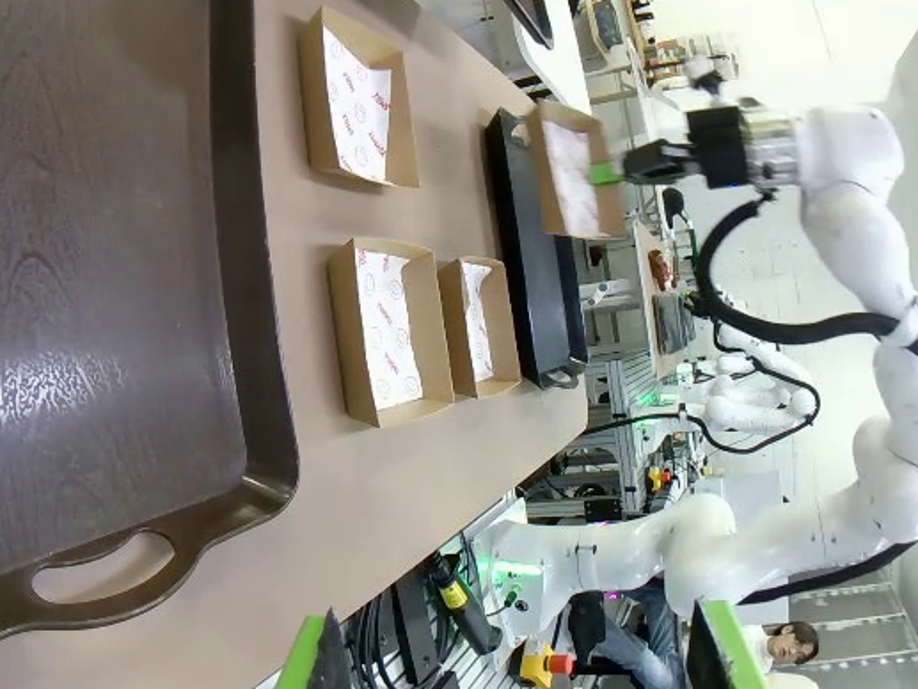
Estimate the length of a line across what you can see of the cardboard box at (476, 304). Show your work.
Real size ~ 15.5 cm
Edges: (469, 256), (489, 394)
Apparent size = sqrt((489 - 469)**2 + (394 - 256)**2) = 139 px
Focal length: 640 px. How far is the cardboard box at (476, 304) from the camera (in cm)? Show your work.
Distance = focal length * real size / apparent size = 640 * 15.5 / 139 = 71.4 cm
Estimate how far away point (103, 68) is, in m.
0.264
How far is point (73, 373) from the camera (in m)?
0.256
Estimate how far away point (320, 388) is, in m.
0.449
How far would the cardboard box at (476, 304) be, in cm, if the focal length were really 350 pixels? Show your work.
Distance = focal length * real size / apparent size = 350 * 15.5 / 139 = 39.0 cm
